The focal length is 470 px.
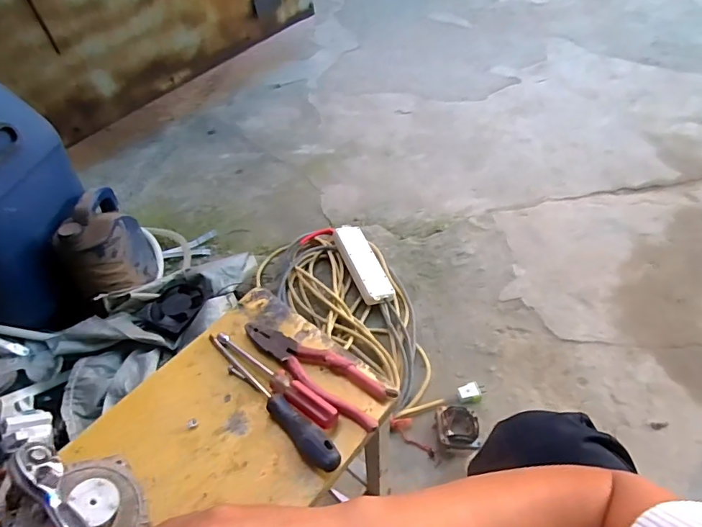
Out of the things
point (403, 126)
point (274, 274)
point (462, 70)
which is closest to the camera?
point (274, 274)

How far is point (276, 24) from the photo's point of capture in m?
1.69

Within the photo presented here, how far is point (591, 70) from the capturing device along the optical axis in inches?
69.98

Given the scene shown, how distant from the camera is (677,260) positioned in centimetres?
116.1

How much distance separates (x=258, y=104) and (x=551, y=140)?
1.04 meters

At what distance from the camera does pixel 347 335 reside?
1.05 meters

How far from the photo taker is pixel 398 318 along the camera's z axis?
1.07m

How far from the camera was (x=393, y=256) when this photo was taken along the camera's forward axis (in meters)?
1.21

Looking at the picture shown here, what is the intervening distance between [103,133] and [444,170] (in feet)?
3.47

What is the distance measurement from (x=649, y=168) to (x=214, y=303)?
1308mm

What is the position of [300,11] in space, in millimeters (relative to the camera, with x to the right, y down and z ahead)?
(-189, -939, 1745)

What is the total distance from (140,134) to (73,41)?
32.4 centimetres

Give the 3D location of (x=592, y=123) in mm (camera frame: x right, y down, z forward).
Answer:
(795, -460, 1520)

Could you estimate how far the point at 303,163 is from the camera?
1.54 m

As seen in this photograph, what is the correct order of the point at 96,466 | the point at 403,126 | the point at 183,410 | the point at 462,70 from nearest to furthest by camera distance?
the point at 96,466
the point at 183,410
the point at 403,126
the point at 462,70

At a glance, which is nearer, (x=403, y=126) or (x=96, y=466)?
(x=96, y=466)

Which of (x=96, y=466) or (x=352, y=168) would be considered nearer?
(x=96, y=466)

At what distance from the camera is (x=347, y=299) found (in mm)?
1110

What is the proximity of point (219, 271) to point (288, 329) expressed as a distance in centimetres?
54.4

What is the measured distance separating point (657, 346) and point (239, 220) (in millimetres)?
1093

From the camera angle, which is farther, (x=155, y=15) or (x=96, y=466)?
(x=155, y=15)

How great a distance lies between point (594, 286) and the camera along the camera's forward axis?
1.09 meters

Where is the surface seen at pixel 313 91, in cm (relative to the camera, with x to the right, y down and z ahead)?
(-14.2, -65.0, 177.0)
